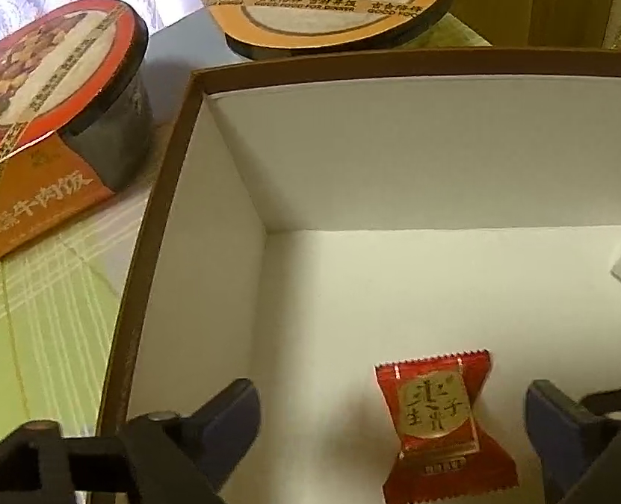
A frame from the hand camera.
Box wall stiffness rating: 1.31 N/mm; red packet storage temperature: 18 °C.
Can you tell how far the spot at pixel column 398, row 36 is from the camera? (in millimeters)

246 mm

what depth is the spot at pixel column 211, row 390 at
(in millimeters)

217 mm

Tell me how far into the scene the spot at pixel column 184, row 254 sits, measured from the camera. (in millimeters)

200 mm

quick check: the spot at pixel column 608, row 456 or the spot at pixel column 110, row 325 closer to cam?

the spot at pixel column 608, row 456

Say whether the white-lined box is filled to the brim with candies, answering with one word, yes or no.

No

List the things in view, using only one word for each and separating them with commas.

box, packet, bowls, tablecloth, gripper

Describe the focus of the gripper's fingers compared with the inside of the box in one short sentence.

The gripper's fingers look blurrier than the inside of the box.

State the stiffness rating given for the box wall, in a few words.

1.31 N/mm

